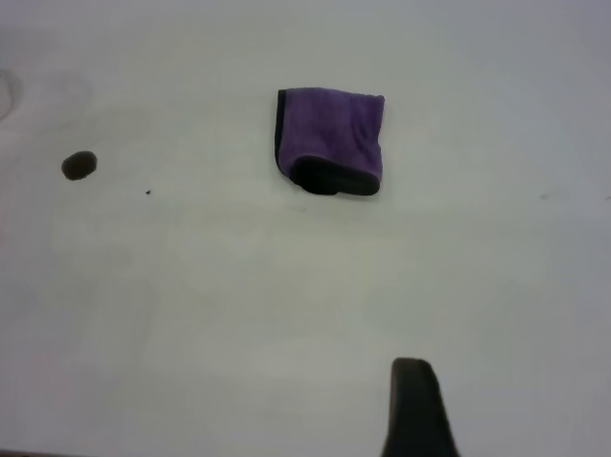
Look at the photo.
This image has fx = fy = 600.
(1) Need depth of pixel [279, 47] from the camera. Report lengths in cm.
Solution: 67.8 cm
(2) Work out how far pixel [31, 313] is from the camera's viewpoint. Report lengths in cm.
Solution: 51.4 cm
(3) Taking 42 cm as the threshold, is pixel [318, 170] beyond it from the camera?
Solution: yes
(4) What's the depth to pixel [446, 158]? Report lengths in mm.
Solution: 588 mm
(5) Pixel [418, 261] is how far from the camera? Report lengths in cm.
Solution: 52.8 cm
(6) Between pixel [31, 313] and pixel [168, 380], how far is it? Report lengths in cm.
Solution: 13.9 cm
